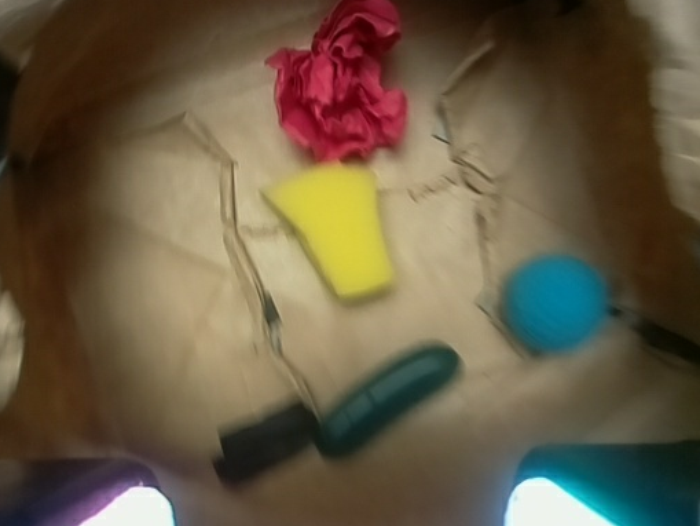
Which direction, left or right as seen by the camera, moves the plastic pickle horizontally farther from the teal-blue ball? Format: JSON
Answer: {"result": "left"}
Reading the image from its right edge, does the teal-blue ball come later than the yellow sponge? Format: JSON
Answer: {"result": "no"}
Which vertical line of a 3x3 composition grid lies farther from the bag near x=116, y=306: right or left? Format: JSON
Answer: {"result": "right"}
